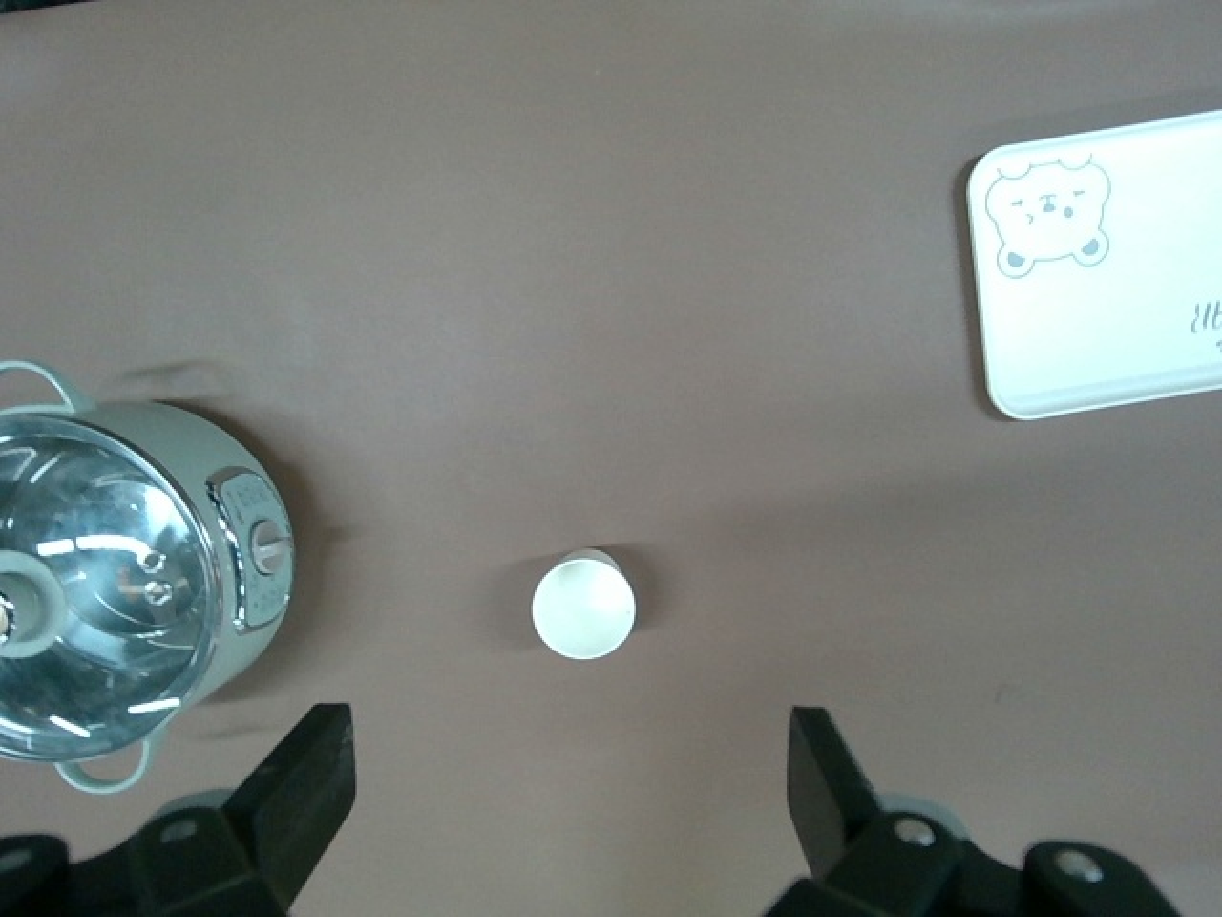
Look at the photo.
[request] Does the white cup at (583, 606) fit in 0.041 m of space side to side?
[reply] no
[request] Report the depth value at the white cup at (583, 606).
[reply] That's 0.553 m.
